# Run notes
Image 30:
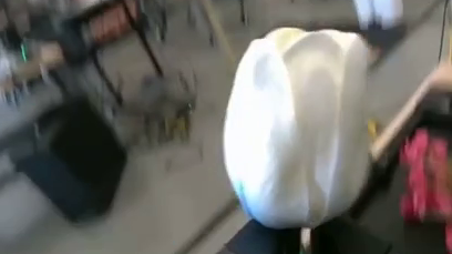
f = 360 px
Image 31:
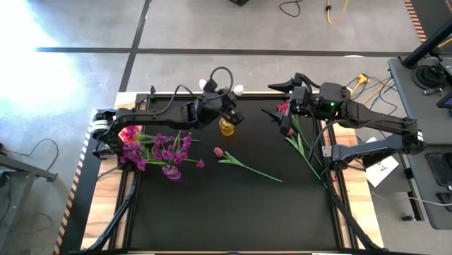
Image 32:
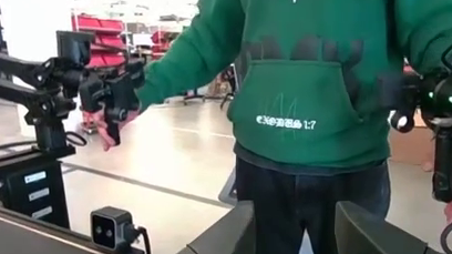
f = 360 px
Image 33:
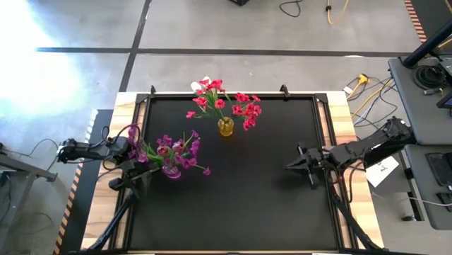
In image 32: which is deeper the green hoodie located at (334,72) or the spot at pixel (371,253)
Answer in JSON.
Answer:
{"result": "green hoodie located at (334,72)"}
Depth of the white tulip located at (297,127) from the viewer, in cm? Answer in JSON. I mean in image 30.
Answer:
{"result_cm": 8}
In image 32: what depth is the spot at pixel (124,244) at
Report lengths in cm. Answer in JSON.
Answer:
{"result_cm": 45}
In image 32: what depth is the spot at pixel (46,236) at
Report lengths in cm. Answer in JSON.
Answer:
{"result_cm": 50}
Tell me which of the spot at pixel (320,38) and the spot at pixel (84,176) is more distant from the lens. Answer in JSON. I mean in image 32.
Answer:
{"result": "spot at pixel (84,176)"}
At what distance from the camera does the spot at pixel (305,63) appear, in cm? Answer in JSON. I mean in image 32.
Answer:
{"result_cm": 57}
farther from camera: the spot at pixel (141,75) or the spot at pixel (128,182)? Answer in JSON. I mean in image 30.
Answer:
{"result": "spot at pixel (141,75)"}
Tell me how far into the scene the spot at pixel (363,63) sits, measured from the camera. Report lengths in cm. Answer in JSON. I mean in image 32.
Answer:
{"result_cm": 54}
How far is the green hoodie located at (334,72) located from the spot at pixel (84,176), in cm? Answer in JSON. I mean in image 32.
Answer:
{"result_cm": 303}
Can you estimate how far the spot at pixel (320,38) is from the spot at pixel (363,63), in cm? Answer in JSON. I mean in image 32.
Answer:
{"result_cm": 8}
